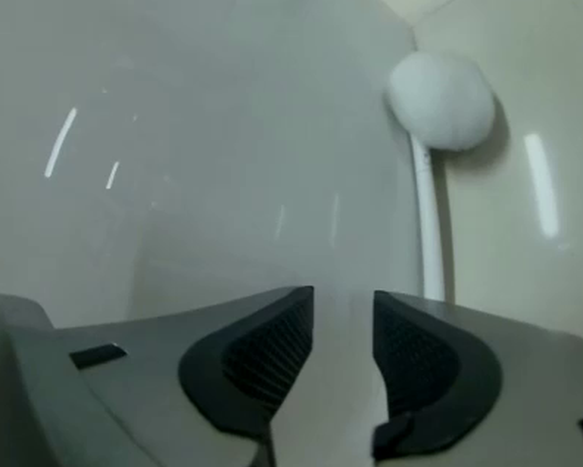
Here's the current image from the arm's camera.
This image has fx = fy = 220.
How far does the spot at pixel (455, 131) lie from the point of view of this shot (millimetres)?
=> Its depth is about 149 millimetres.
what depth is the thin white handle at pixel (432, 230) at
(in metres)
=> I'd estimate 0.200 metres.
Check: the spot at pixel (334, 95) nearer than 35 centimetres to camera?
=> Yes
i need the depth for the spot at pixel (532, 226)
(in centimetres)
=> I'd say 12.6 centimetres.
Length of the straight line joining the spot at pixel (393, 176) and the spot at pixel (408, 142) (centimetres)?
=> roughly 5.6 centimetres
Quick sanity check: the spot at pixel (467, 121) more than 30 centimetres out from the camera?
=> No
